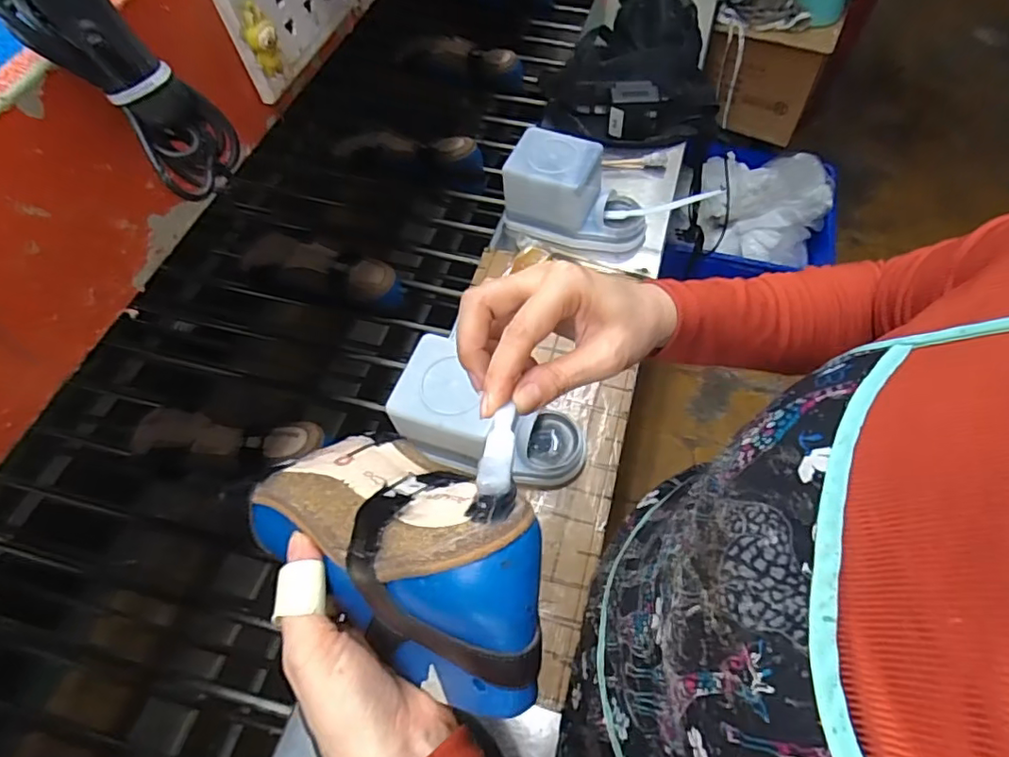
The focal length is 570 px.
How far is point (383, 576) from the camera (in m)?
0.23
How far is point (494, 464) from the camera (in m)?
0.23
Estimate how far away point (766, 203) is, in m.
1.43
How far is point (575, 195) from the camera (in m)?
0.72
